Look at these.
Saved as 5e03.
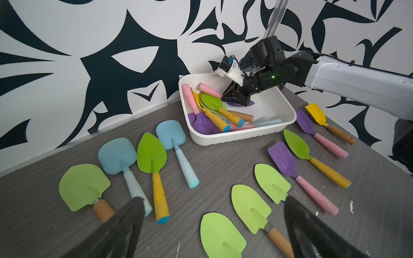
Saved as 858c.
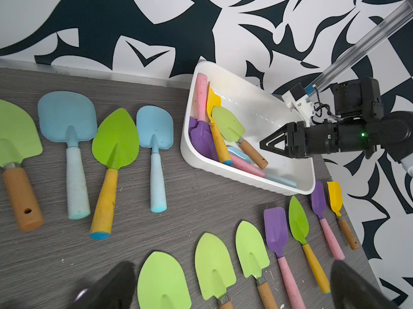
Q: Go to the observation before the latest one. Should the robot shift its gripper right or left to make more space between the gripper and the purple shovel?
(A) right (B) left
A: (B) left
